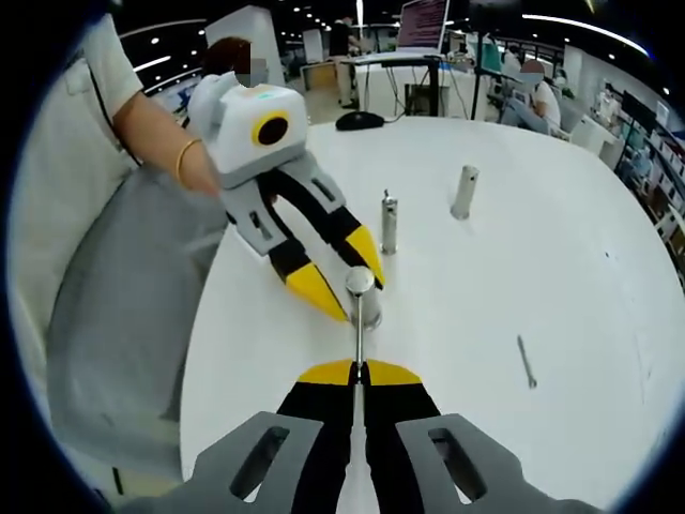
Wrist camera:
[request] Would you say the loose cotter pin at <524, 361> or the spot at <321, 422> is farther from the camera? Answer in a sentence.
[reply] The more distant is the loose cotter pin at <524, 361>.
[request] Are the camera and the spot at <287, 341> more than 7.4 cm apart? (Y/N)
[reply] Y
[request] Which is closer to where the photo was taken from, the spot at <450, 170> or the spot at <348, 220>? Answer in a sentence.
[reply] The spot at <348, 220> sits closer.
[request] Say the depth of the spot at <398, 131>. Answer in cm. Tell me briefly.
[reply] Maybe 42.6 cm.
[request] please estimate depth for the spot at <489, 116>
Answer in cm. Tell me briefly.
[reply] About 173.6 cm from the camera.
